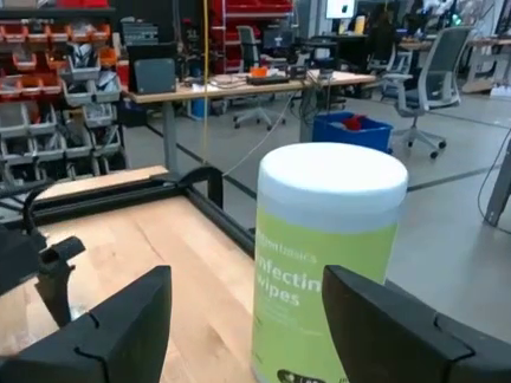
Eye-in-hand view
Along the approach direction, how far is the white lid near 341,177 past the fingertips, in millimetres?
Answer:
152
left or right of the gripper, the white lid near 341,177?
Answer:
right
